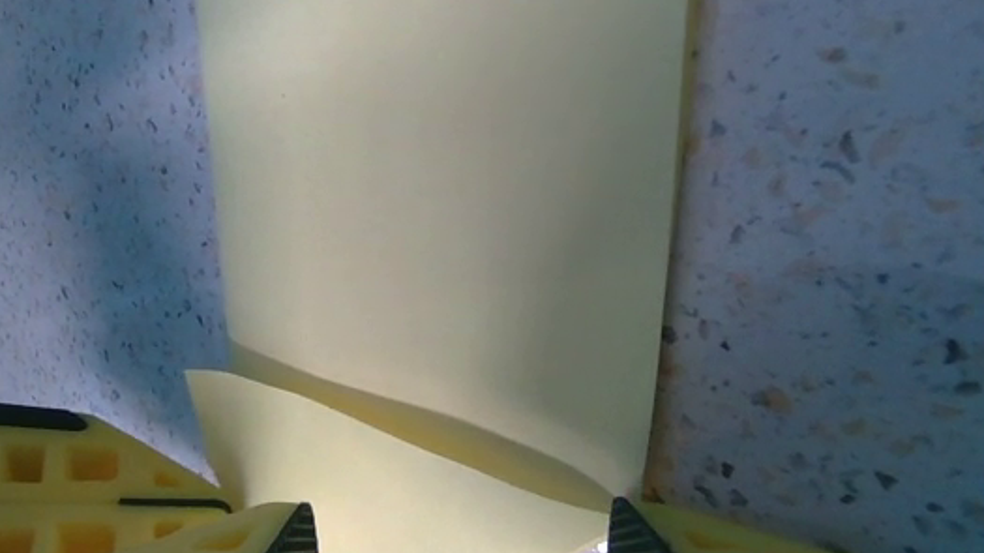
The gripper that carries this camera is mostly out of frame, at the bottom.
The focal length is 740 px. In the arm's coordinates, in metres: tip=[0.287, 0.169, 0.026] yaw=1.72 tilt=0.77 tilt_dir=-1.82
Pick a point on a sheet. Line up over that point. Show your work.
Sheet: at (450, 89)
Where the gripper would land: (549, 485)
Offset right in the picture ≈ -0.018 m
Offset up in the picture ≈ 0.056 m
Picture right, in the arm's axes = (cos(yaw), sin(yaw)) = (cos(1.72), sin(1.72)) = (-0.149, 0.989)
Picture up, in the arm's axes = (-sin(yaw), cos(yaw)) = (-0.989, -0.149)
Move = offset right * picture right + offset up * picture up = -0.018 * (-0.149, 0.989) + 0.056 * (-0.989, -0.149) = (-0.053, -0.026) m
Goal = tip + move = (0.287, 0.169) + (-0.053, -0.026) = (0.234, 0.143) m
Distance to move = sqrt((-0.053)^2 + (-0.026)^2) = 0.059 m
Lined up to begin with (within 0.02 m)? 0.059 >= 0.02, so no
